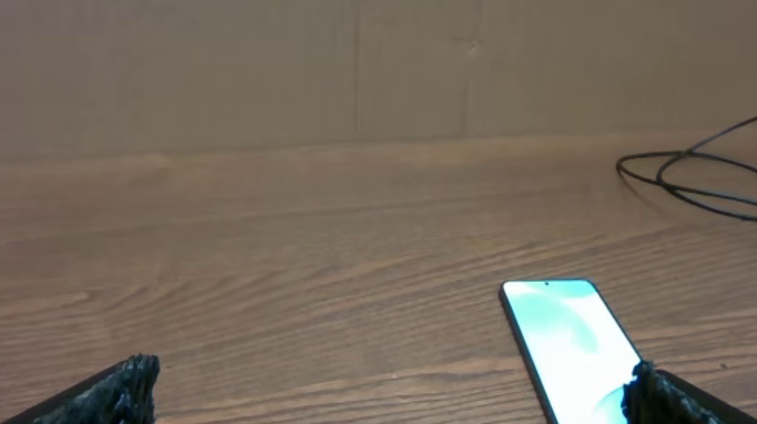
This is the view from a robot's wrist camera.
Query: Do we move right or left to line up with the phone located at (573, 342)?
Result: My answer: right.
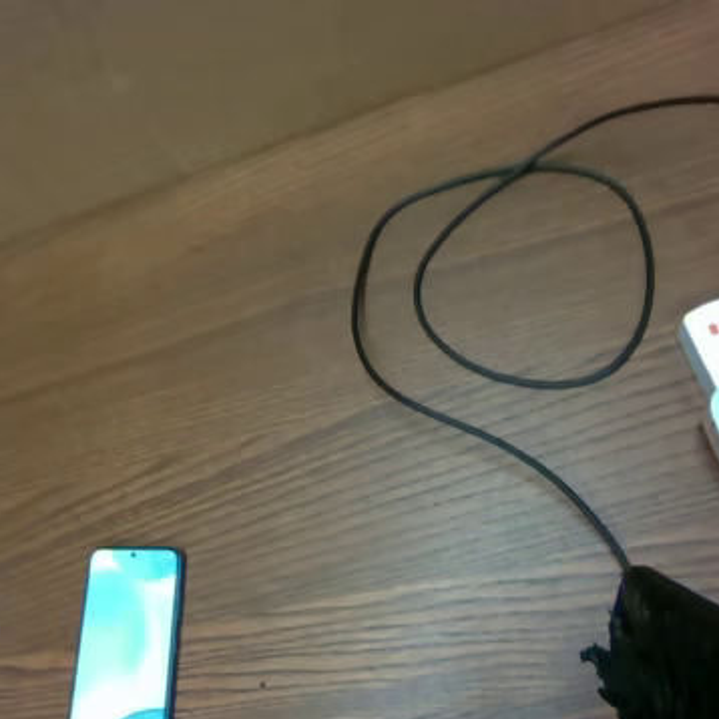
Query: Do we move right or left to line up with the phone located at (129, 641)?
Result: My answer: left.
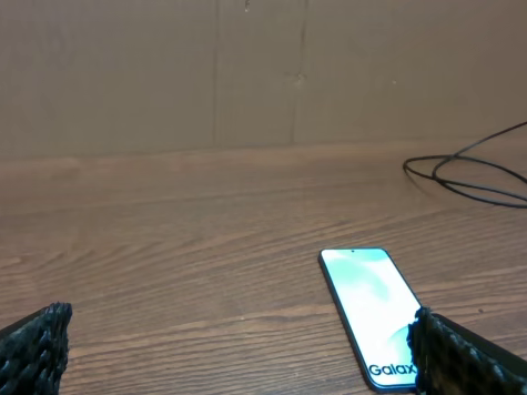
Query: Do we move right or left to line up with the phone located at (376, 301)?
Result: My answer: right.
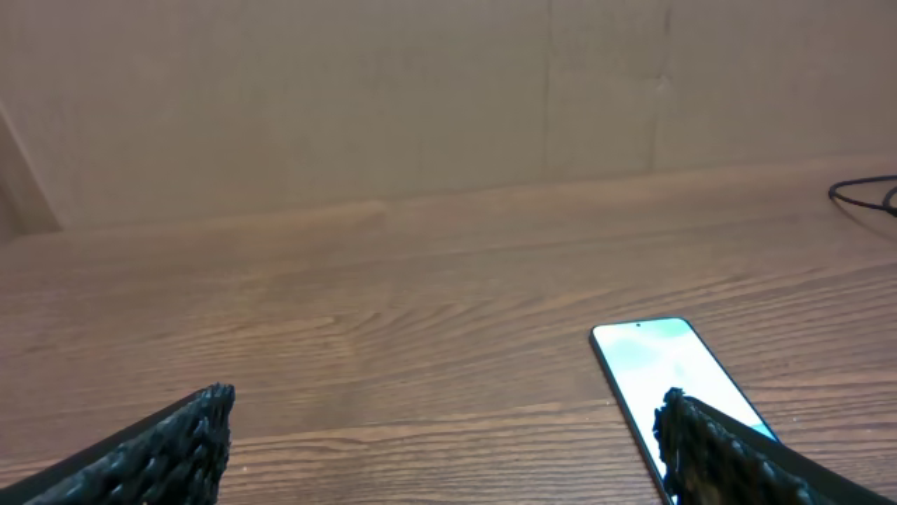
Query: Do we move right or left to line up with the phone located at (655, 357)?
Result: My answer: right.
